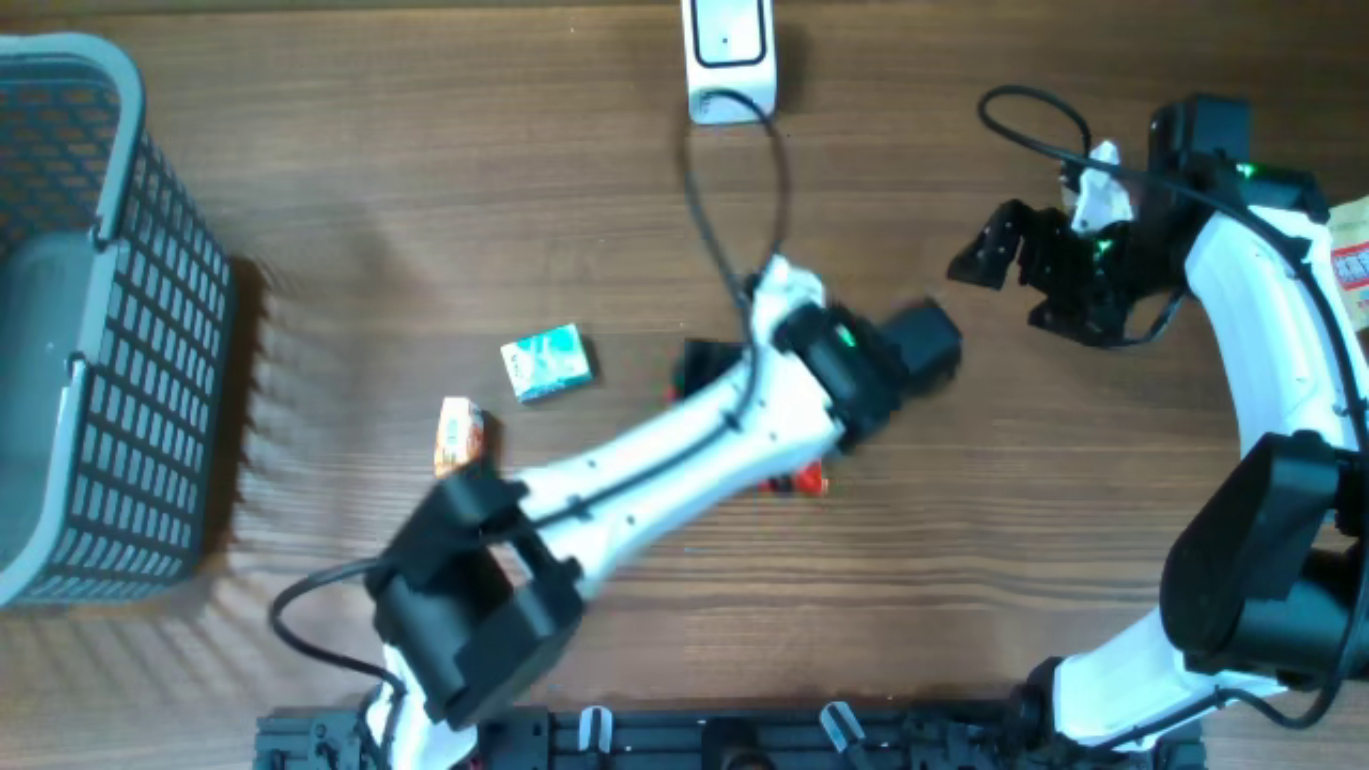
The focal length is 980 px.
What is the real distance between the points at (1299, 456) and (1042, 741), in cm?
33.7
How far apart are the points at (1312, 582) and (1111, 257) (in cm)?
29.9
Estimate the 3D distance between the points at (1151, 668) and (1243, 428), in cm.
15.0
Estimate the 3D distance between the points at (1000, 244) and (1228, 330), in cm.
22.0
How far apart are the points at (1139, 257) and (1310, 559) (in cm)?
26.8
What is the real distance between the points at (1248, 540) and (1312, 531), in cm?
2.7
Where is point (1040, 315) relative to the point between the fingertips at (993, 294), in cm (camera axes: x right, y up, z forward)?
4.4, -1.8, 0.9
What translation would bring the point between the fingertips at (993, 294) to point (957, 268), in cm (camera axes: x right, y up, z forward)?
-4.1, 1.8, -3.4
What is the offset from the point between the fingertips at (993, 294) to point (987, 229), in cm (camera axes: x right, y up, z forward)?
-2.6, 4.4, -6.6
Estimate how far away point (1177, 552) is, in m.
0.51
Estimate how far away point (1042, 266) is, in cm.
72.8
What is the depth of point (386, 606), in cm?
48.5
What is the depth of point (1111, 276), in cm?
69.9
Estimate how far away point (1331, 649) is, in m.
0.46
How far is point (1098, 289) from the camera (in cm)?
71.4
